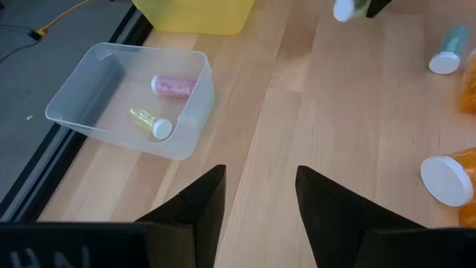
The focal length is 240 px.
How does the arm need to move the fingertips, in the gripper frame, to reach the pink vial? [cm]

Left: 11.1 cm, up: 0.6 cm, forward: 24.6 cm

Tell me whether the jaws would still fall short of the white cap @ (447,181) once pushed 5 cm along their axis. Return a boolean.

True

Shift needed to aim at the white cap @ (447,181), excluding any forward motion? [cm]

Right: 17.3 cm, down: 5.4 cm

